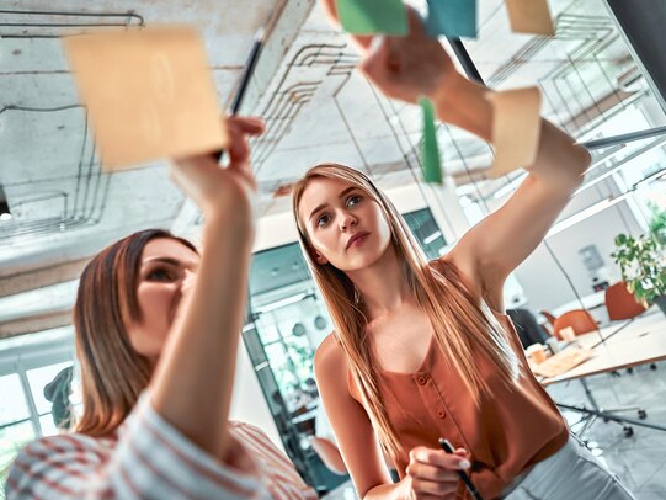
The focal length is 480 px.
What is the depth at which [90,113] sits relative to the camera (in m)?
0.33

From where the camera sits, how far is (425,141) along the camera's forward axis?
19.1 inches

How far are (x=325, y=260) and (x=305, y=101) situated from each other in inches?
140

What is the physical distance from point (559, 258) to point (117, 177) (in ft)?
34.1

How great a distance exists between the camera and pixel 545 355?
391cm

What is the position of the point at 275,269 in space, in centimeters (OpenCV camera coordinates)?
(-85, 28, 722)

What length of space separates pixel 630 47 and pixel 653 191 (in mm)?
8727

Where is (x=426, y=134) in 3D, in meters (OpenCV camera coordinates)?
(0.09, -0.12, 0.49)

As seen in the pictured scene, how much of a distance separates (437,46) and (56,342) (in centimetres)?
106

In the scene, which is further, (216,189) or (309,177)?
(309,177)

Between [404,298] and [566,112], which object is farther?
[566,112]

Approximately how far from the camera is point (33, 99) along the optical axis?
117 inches

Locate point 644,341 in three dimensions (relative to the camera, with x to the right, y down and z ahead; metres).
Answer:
(1.78, 0.52, 2.72)

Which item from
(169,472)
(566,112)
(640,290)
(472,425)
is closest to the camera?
(169,472)

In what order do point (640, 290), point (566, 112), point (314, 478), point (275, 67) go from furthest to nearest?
point (566, 112) > point (314, 478) > point (275, 67) > point (640, 290)

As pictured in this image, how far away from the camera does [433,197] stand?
8.40 metres

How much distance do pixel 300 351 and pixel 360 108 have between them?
361 centimetres

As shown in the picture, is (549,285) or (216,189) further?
(549,285)

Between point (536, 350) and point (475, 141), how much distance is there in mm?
4517

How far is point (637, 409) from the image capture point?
392 centimetres

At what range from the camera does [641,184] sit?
6.95ft

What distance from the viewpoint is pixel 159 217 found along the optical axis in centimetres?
505

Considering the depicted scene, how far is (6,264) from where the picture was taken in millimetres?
4449
